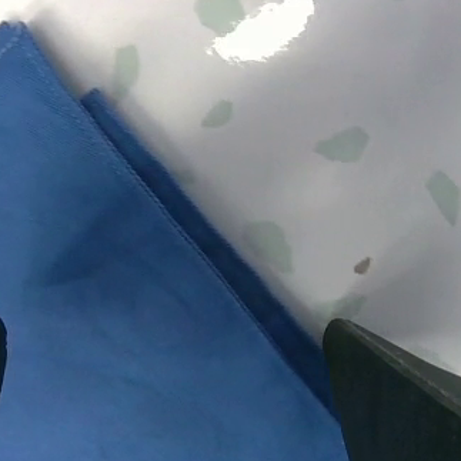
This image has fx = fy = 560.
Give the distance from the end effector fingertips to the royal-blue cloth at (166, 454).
Looks like 5.5 centimetres.

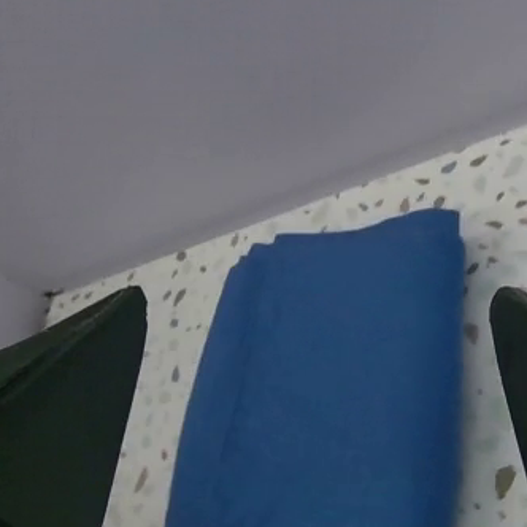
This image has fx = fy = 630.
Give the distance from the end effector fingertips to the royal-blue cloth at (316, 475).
Looks like 34.6 centimetres.

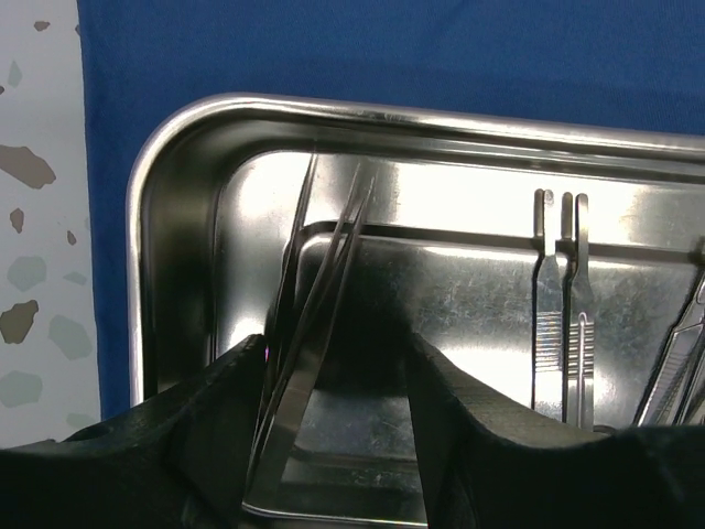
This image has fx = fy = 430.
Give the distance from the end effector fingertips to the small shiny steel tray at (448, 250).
Looks like 5.1 centimetres.

